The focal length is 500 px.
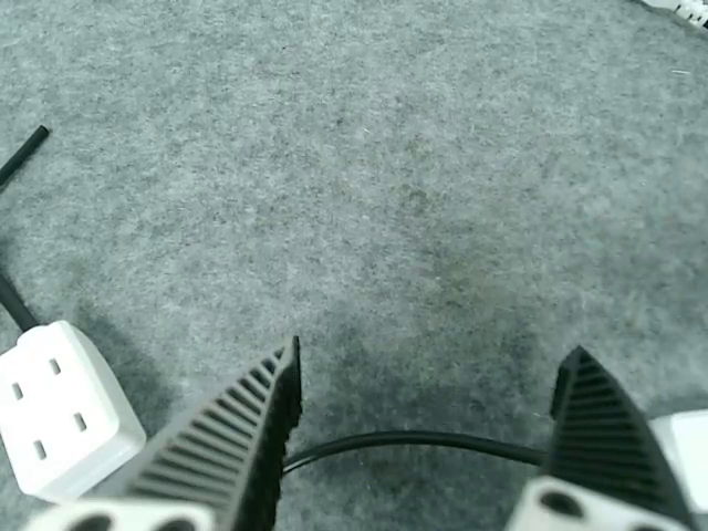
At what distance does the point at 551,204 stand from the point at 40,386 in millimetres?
193

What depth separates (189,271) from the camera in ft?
0.613

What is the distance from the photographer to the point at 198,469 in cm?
8.3

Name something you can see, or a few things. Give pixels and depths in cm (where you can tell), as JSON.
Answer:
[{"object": "square white socket", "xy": [50, 415], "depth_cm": 14.1}, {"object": "black cord", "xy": [409, 438]}]

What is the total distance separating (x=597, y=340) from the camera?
181mm

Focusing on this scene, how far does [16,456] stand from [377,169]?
6.17 inches

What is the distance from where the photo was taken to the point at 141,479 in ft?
0.263

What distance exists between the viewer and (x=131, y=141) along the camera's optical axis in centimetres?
21.2

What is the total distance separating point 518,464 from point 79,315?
0.159m

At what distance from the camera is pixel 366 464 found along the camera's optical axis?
161 millimetres

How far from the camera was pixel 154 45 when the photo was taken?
0.773 feet

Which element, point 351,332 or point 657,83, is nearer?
point 351,332

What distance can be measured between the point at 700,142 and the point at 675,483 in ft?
0.652

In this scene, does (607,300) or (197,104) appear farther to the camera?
(197,104)

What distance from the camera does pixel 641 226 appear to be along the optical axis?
201 mm

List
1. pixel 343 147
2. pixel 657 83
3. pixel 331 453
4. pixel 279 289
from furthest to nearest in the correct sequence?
pixel 657 83
pixel 343 147
pixel 279 289
pixel 331 453

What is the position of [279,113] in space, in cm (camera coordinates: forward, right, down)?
(22.1, -3.2, -6.8)

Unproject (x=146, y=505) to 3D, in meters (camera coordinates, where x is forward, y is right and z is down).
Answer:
(0.075, -0.031, 0.036)
